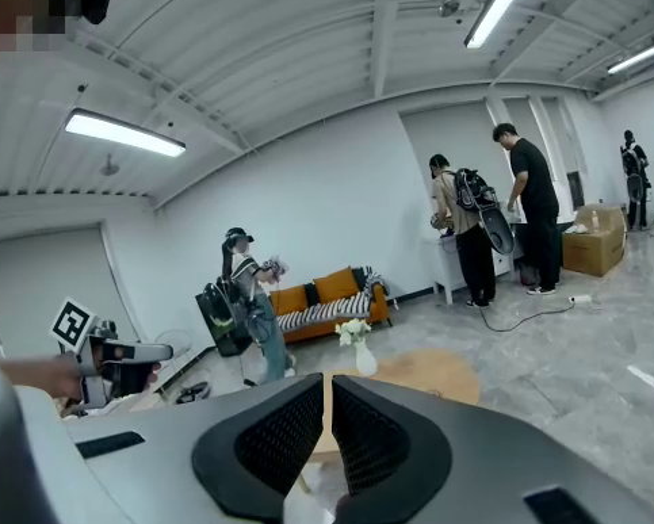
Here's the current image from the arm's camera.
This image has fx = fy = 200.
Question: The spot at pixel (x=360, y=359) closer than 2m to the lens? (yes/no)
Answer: Yes.

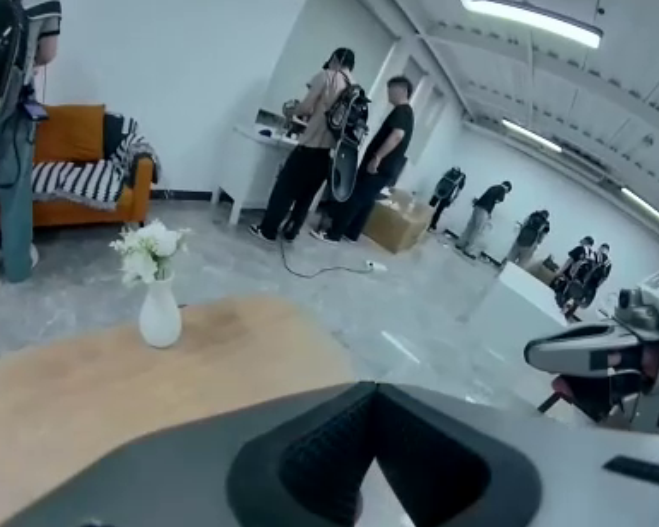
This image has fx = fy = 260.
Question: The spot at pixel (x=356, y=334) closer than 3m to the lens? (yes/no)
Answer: Yes.

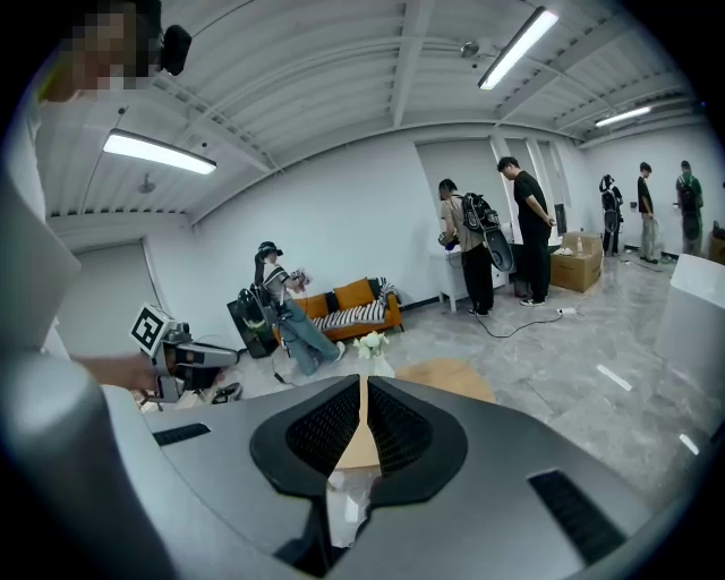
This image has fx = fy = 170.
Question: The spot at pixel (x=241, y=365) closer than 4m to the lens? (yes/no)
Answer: Yes.

